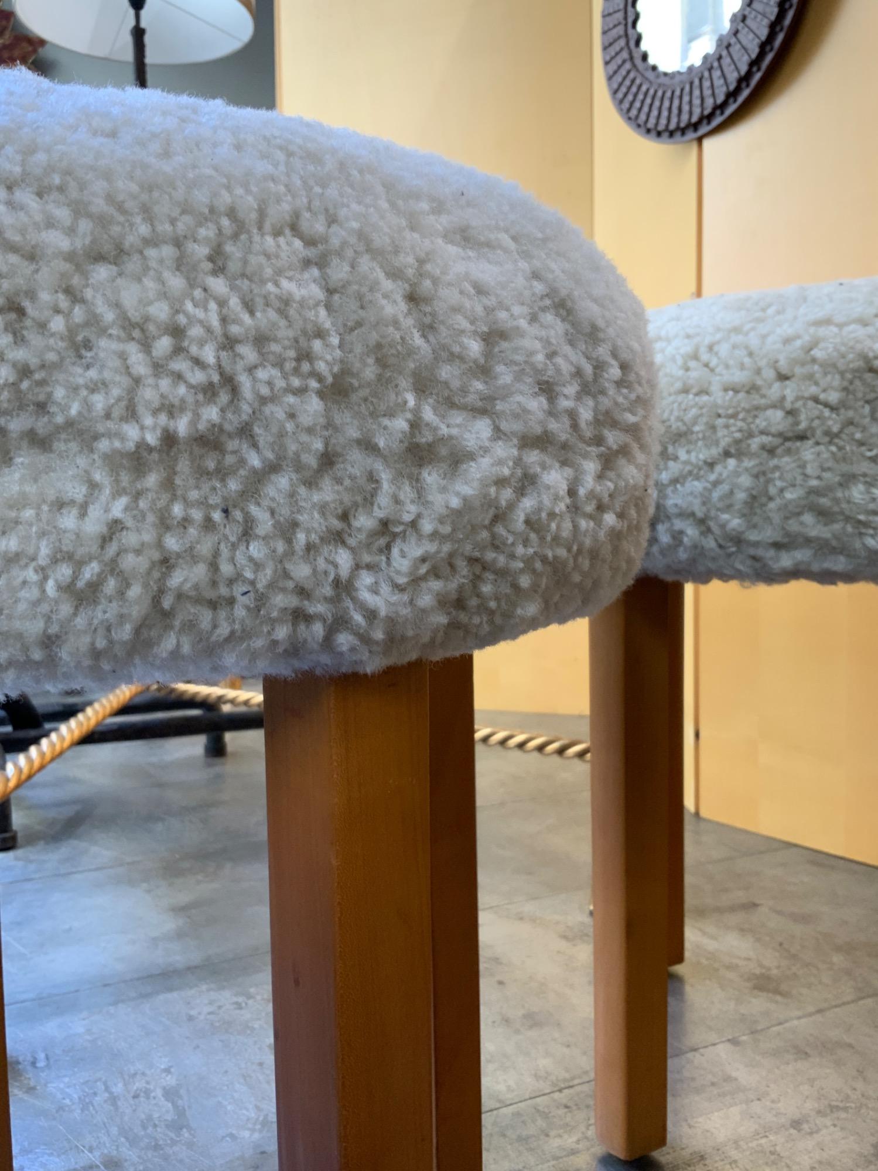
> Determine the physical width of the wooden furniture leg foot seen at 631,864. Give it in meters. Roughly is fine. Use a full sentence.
The real-world width of the wooden furniture leg foot seen at 631,864 is close to 0.04 m.
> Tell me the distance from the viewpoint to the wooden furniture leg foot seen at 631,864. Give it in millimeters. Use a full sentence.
The wooden furniture leg foot seen at 631,864 appears at a camera distance of 857 mm.
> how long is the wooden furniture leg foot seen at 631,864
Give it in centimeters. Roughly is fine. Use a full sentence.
The estimate for the length of the wooden furniture leg foot seen at 631,864 is 34 cm.
